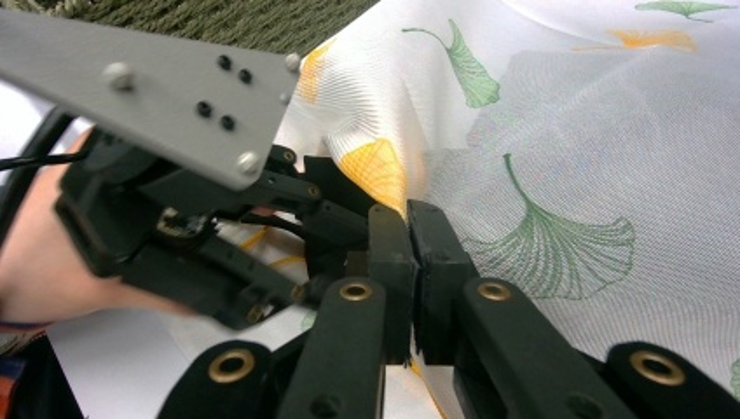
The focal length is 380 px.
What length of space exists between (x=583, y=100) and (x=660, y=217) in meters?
0.092

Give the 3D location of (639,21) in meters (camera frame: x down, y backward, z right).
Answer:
(-0.142, -0.286, 0.205)

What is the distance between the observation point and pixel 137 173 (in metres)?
0.119

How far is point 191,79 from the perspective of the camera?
4.14 inches

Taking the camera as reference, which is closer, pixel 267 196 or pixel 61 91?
pixel 61 91

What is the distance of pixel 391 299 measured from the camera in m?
0.081

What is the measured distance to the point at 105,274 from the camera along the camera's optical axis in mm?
143

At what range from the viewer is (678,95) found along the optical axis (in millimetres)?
250

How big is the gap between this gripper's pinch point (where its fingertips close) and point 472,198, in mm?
140

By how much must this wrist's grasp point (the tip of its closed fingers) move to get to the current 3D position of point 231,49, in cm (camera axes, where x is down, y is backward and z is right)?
(-5.7, -0.6, -5.2)

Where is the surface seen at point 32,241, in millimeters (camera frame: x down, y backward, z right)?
(14, -157, -141)

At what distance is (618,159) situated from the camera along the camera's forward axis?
9.23 inches

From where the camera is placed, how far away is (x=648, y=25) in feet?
0.928

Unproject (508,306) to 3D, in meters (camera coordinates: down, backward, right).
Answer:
(0.017, -0.066, 0.024)

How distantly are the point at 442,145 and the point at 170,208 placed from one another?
0.179 metres

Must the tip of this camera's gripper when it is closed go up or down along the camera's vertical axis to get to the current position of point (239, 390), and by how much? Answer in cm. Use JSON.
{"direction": "down", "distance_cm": 1.8}

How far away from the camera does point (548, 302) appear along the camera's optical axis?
8.08 inches

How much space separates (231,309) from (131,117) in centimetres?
9.3

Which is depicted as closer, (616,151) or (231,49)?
(231,49)

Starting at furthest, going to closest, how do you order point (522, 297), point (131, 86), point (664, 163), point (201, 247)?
point (664, 163)
point (201, 247)
point (131, 86)
point (522, 297)

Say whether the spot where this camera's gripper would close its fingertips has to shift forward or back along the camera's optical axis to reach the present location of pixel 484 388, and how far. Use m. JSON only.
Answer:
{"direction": "back", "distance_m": 0.045}

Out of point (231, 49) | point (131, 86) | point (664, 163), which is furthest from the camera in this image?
point (664, 163)

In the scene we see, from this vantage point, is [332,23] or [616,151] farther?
[332,23]

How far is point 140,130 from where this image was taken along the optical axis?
0.092 metres

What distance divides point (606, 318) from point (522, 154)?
0.356 ft

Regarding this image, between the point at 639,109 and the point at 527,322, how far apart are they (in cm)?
25.5

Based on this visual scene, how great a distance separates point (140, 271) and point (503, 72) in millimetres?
266
